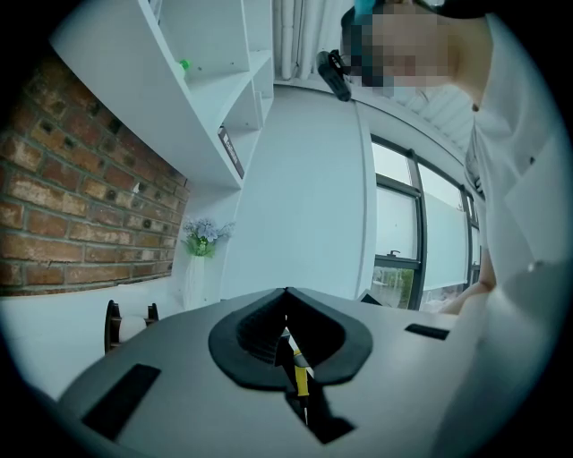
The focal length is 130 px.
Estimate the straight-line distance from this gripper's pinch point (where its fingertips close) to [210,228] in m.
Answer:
0.397

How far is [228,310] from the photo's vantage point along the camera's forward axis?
0.071 metres

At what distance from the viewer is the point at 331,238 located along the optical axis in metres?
0.822

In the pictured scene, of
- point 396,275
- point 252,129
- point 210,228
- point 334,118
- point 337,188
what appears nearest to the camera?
point 210,228

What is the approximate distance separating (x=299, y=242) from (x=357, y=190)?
572mm

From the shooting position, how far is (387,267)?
1.147 m

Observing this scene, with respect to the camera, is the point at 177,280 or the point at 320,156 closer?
the point at 177,280

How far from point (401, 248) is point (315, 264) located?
1085 mm

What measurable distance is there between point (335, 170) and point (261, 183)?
535 millimetres

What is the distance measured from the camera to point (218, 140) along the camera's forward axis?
29.0 cm

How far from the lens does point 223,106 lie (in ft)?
0.848

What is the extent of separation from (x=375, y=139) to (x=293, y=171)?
4.555ft

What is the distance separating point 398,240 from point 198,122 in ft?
5.542

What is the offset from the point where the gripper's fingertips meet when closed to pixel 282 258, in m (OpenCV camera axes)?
(-0.015, 0.147, 0.676)

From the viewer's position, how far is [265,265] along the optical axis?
0.775 metres

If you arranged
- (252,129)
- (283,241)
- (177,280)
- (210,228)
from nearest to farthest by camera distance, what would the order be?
1. (210,228)
2. (177,280)
3. (252,129)
4. (283,241)

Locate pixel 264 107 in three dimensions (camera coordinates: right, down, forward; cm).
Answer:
(-10.7, -65.7, 61.6)

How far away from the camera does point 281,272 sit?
0.771 m

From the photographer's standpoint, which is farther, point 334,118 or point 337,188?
point 334,118

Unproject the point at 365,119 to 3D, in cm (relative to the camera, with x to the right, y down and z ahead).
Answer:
(83.9, -107.6, 104.6)

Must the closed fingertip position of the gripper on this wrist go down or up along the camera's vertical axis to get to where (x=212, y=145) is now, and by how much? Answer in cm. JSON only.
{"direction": "up", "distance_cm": 24.8}

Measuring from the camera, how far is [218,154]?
1.049 ft

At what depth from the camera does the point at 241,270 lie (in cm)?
76.4

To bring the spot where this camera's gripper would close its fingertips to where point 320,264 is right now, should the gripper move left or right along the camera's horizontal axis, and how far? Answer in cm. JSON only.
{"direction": "right", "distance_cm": 22.0}

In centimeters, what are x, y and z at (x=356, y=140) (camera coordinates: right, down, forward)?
(63.6, -72.8, 98.1)

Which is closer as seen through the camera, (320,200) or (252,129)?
(252,129)

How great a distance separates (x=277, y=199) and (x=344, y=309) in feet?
2.657
